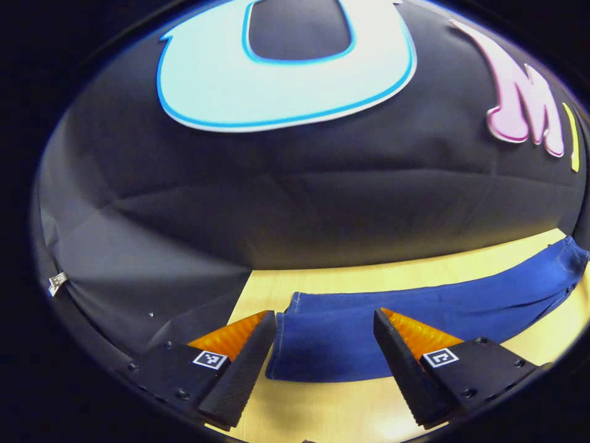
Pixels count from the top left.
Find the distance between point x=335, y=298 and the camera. The camera is 343 mm from point x=335, y=298.
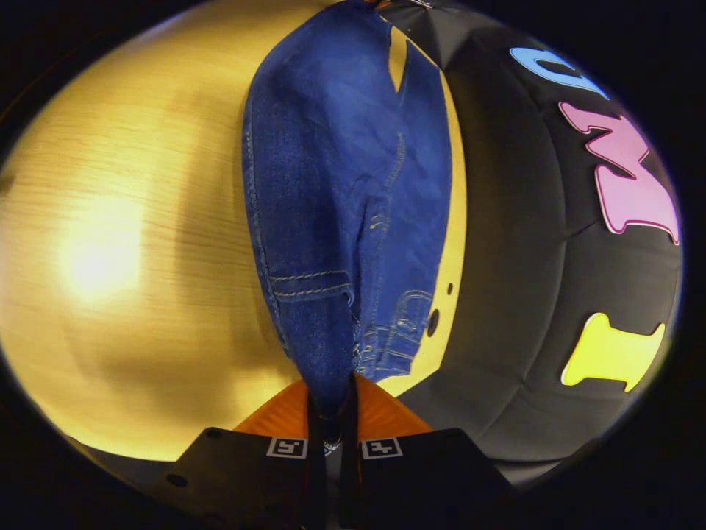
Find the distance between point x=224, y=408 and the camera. The camera is 123 mm from point x=224, y=408.
